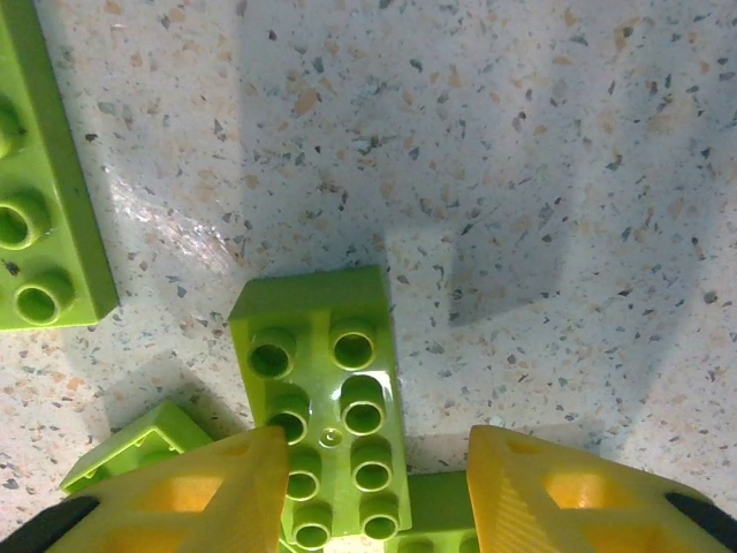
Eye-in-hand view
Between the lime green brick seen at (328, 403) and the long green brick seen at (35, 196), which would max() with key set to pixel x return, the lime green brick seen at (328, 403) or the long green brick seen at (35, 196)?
The lime green brick.
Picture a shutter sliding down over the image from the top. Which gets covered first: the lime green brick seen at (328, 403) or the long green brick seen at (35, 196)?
The long green brick.
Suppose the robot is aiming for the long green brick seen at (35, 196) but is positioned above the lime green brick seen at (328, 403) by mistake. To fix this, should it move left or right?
Left.
